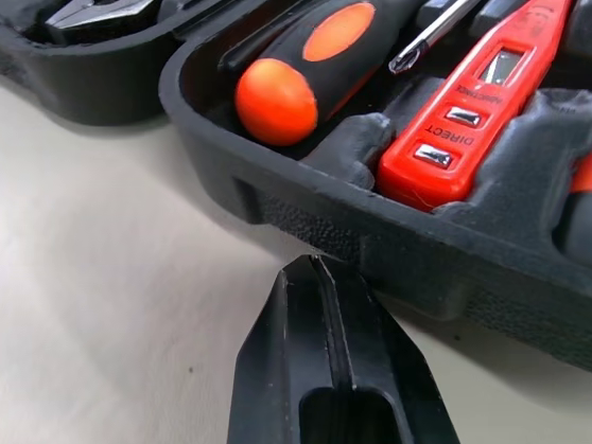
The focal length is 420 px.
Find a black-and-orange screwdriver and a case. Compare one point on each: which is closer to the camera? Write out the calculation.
Black-and-orange screwdriver: at (302, 78), depth ≈ 10.2 cm
Case: at (482, 259), depth ≈ 6.4 cm
Comparison: 6.4 < 10.2
Answer: case
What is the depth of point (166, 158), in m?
0.122
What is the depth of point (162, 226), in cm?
11.0
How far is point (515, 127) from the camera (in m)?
0.091
